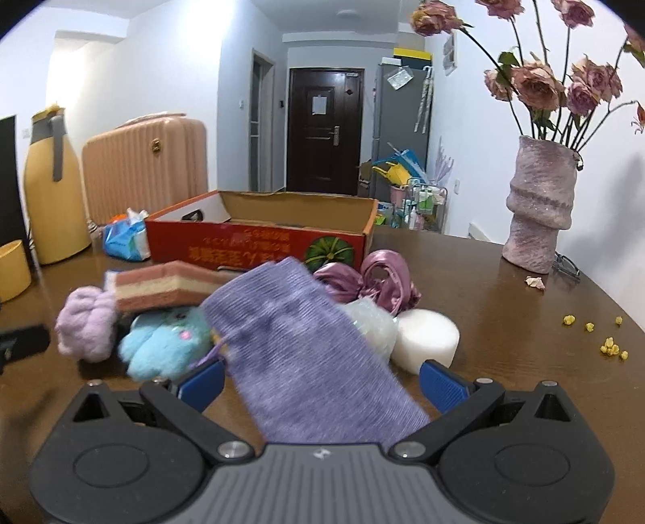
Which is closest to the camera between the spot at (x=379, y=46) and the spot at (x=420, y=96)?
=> The spot at (x=420, y=96)
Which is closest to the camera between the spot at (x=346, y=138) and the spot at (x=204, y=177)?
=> The spot at (x=204, y=177)
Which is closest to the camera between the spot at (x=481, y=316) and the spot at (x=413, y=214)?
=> The spot at (x=481, y=316)
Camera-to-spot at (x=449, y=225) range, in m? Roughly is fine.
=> Approximately 1.8 m
